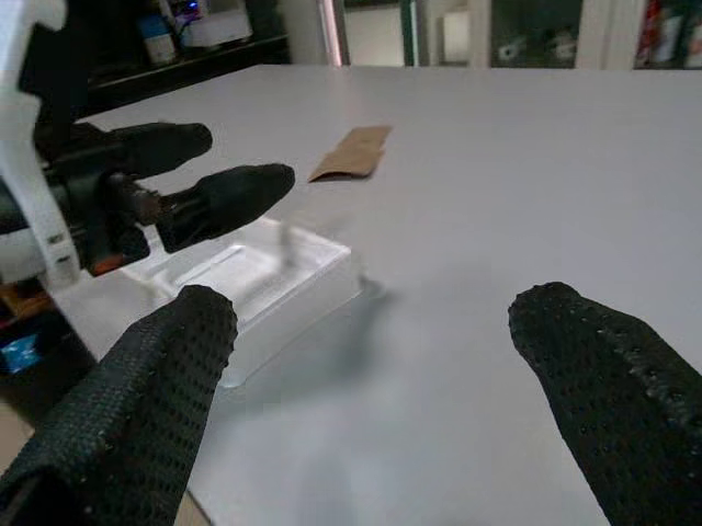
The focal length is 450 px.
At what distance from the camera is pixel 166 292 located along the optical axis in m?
0.291

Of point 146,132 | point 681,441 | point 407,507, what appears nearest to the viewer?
point 681,441

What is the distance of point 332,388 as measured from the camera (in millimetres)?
216

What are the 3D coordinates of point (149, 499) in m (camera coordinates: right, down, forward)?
(-0.029, 0.035, 0.065)

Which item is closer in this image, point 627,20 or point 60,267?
point 60,267

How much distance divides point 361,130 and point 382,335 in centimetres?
36.6

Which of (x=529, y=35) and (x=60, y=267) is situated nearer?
(x=60, y=267)

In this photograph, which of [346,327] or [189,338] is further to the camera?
[346,327]

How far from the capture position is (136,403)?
0.204 feet

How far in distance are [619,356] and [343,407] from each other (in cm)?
15.3

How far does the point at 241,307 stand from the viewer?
26.2cm

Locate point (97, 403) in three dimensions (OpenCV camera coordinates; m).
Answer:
(-0.034, 0.020, 0.061)

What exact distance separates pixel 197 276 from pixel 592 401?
10.73 inches

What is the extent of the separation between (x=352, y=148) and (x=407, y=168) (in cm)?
9.3

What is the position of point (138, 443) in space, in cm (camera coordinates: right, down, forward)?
(-2.9, 2.6, 6.2)

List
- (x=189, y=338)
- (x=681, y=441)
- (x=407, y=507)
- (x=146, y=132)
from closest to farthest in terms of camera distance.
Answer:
(x=681, y=441), (x=189, y=338), (x=407, y=507), (x=146, y=132)

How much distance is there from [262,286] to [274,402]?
0.089m

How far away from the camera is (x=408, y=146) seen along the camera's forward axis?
481mm

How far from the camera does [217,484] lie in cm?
18.3

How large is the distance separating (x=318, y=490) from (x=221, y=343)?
0.355 ft

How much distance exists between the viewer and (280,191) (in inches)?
10.00

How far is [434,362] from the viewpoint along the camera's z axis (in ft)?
0.718

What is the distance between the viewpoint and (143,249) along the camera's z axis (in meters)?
0.215
